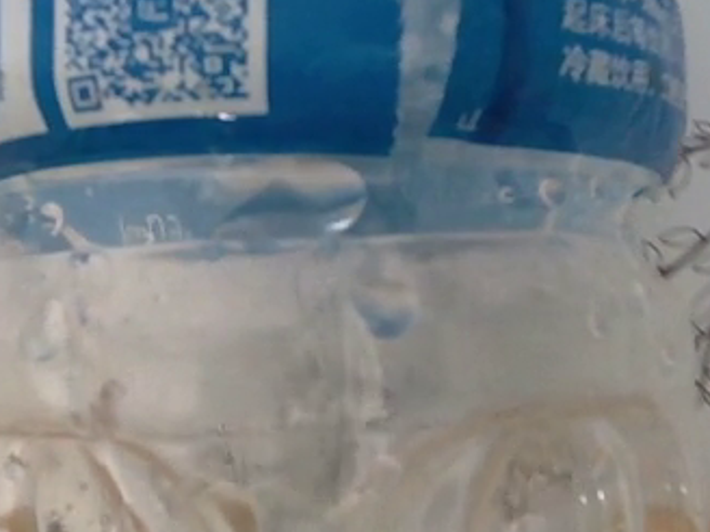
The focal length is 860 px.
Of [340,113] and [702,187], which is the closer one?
[340,113]

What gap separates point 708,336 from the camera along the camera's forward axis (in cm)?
10.4

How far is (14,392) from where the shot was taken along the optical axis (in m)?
0.06

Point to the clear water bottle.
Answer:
[288,370]

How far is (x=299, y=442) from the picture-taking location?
0.06 meters

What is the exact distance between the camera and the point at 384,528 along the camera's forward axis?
0.189 feet

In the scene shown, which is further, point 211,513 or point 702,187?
point 702,187

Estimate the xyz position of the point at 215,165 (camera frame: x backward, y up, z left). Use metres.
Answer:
(-0.058, 0.007, 0.010)

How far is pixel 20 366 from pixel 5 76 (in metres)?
0.02

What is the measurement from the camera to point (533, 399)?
6.1 cm

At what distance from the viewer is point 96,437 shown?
0.193 feet

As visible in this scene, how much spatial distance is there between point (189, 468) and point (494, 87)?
34 mm

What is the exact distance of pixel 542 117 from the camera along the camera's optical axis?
0.06 metres

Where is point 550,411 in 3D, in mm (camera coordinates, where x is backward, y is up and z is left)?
(-61, -10, -14)

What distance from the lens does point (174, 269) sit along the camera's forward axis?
0.06 metres

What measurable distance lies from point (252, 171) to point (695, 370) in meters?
0.07
